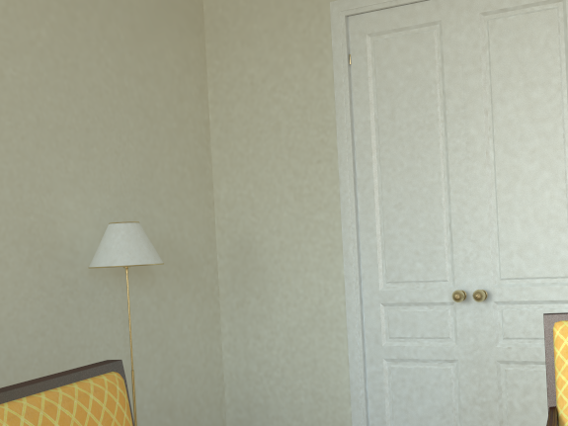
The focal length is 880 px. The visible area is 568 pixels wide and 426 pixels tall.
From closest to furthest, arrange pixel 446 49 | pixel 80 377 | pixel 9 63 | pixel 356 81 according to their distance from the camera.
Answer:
1. pixel 80 377
2. pixel 9 63
3. pixel 446 49
4. pixel 356 81

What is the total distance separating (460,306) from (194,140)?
6.61 ft

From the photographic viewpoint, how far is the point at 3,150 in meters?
4.46

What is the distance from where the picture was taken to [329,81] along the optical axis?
5.29 m

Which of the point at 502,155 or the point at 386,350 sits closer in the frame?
the point at 502,155

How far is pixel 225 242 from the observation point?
572 cm

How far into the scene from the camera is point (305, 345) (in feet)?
17.6

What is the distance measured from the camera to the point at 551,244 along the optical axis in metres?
4.52

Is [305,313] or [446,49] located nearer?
[446,49]

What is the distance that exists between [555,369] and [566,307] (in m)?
1.60

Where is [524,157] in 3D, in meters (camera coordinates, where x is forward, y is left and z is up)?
(4.62, -1.28, 0.30)

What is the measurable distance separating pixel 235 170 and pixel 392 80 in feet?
4.00

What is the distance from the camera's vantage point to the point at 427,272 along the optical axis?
493 centimetres

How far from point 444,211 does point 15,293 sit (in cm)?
230

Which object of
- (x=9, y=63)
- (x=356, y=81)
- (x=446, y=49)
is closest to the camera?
(x=9, y=63)

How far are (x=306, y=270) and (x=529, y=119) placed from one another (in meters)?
1.64

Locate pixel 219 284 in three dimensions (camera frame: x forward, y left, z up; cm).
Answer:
(575, 42, -46)

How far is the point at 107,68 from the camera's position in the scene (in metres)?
5.08

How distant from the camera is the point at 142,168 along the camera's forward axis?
17.2 ft

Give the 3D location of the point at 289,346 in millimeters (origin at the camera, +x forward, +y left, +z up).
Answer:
(5437, -37, -830)

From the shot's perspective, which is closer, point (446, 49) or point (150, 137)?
point (446, 49)

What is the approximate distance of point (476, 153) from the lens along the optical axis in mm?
4768

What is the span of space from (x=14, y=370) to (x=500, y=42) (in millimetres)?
3024
